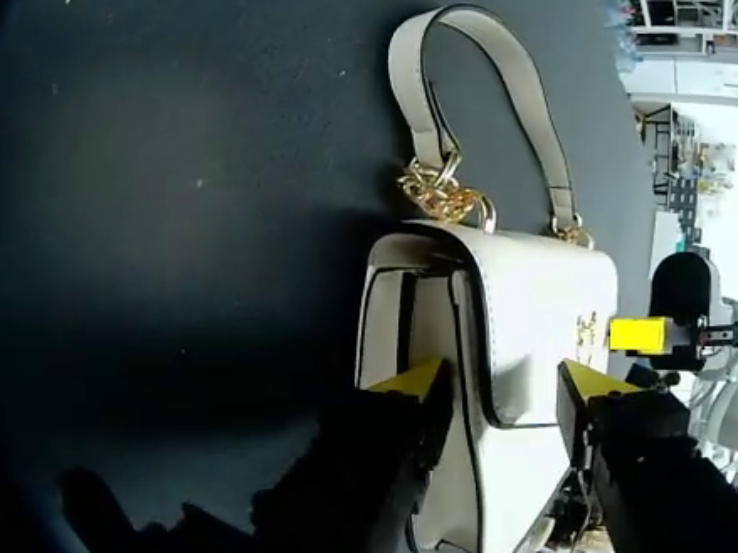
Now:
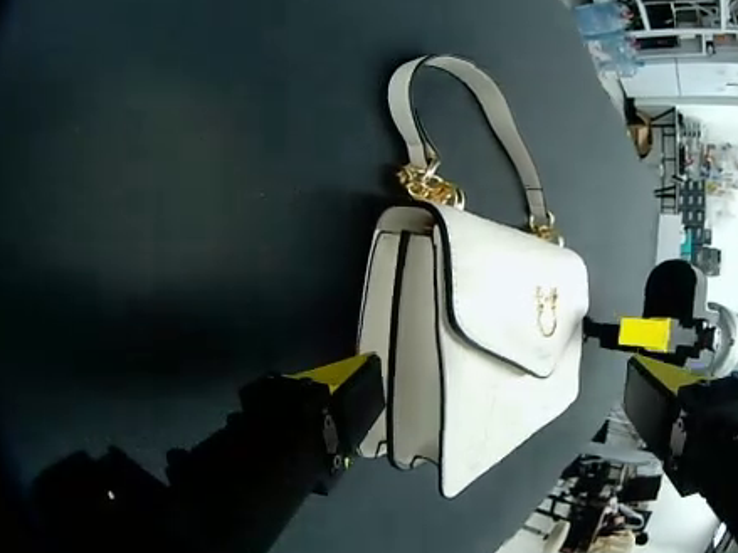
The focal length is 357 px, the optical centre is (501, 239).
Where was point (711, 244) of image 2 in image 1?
[701, 243]
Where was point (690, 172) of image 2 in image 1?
[682, 170]
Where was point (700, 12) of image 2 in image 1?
[702, 11]
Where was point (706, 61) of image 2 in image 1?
[705, 60]
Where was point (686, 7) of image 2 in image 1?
[688, 6]
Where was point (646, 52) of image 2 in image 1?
[645, 48]
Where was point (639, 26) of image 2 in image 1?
[640, 21]
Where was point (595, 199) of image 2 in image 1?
[608, 198]
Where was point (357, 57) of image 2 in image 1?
[350, 0]
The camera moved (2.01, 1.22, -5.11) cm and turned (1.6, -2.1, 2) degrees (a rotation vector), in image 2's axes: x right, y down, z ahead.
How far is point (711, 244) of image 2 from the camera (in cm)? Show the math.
Match in image 1: (701, 243)
Lens distortion: too large to triangulate
Depth ~ 484.2 cm
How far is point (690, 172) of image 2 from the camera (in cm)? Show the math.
Match in image 1: (682, 170)
Lens distortion: too large to triangulate
Depth ~ 489.9 cm
